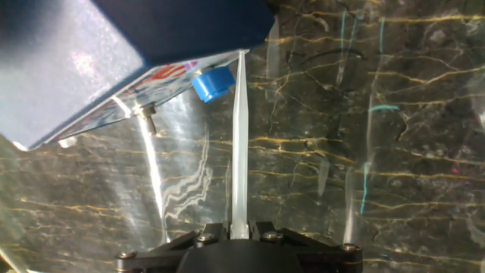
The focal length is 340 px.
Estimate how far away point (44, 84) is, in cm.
15.1
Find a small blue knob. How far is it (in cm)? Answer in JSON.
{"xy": [213, 83], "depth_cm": 20.2}
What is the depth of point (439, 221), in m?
0.346
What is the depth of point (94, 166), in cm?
41.5
